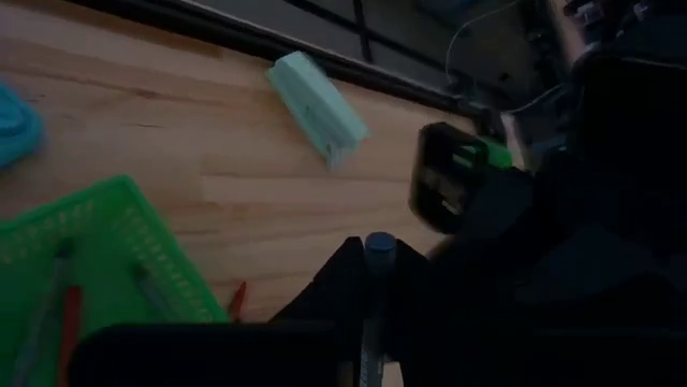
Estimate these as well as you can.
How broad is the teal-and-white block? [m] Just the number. 0.056
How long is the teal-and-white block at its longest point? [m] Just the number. 0.114
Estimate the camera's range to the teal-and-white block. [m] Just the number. 0.349
